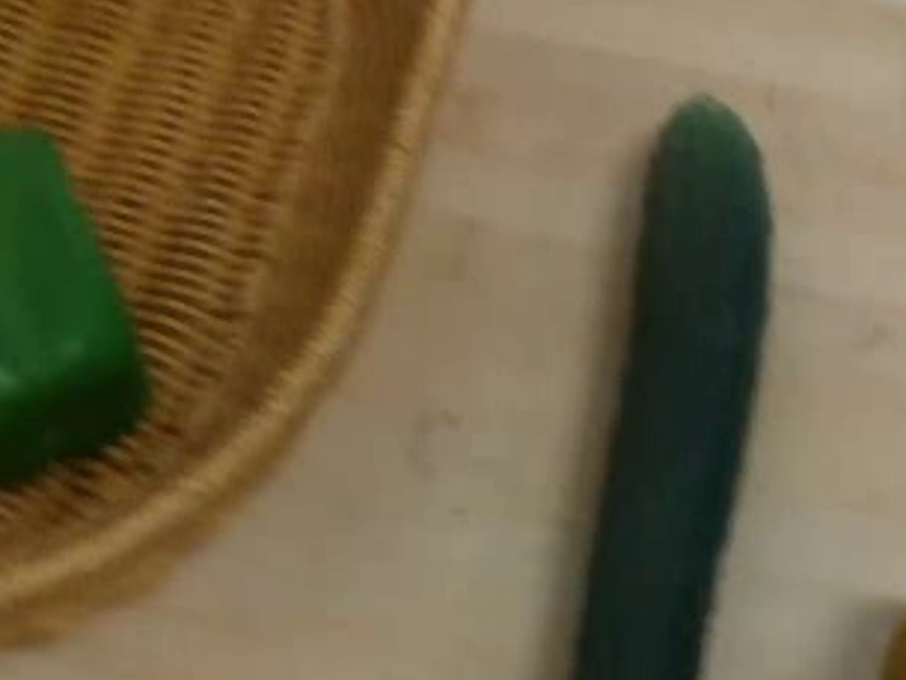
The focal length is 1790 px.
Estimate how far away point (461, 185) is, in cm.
54.9
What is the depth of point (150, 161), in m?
0.55
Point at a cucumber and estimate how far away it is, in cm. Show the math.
Pixel: (702, 271)
Opposite edges: (592, 547), (717, 571)
Size in pixels = sqrt((717 - 592)^2 + (571 - 547)^2) = 127 px
True size: about 3.3 cm
Depth = focal length * true size / size in pixels = 1790 * 3.3 / 127 = 46.5 cm
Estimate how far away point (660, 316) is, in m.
0.49
